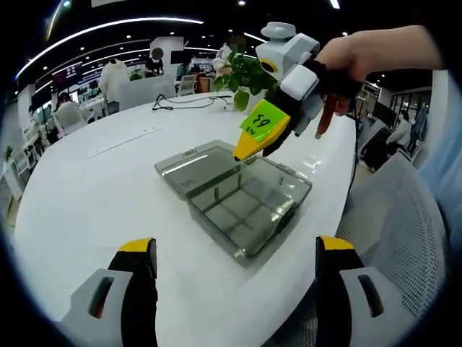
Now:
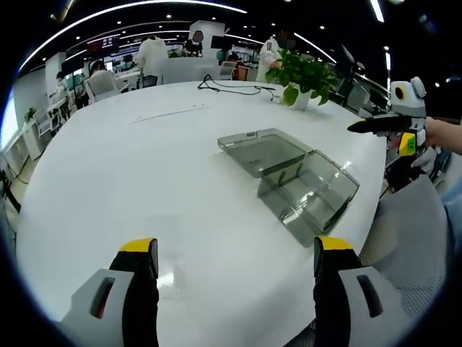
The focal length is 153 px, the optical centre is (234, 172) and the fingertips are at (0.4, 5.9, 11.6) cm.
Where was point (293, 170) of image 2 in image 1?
[232, 183]
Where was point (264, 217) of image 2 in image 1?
[199, 239]
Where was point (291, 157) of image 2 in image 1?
[222, 171]
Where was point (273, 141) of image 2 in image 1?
[214, 154]
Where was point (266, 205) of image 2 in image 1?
[200, 227]
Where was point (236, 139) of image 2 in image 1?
[173, 161]
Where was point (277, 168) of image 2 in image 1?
[206, 186]
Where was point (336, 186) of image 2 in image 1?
[285, 190]
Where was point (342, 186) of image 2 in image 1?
[291, 189]
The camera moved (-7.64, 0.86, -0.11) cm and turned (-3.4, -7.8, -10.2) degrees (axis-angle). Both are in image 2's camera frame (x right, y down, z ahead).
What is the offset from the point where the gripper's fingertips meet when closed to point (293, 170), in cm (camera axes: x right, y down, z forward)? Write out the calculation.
Match in image 1: (232, 183)
Lens distortion: too large to triangulate
Estimated depth ~ 25.5 cm
Right of the camera ~ 10.4 cm
Down from the camera ~ -0.3 cm
Offset = (right, down, depth) - fingertips = (10.4, -0.3, 25.5) - (0.4, 5.9, 11.6) = (10.0, -6.2, 13.9) cm
If I closed now, would that point be between the fingertips? no
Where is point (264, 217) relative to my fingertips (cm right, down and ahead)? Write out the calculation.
Match in image 1: (199, 239)
Lens distortion: too large to triangulate
Estimated depth ~ 20.0 cm
Right of the camera ~ 4.1 cm
Down from the camera ~ 6.1 cm
Offset = (right, down, depth) - fingertips = (4.1, 6.1, 20.0) - (0.4, 5.9, 11.6) = (3.7, 0.2, 8.4) cm
If I closed now, would that point be between the fingertips? no
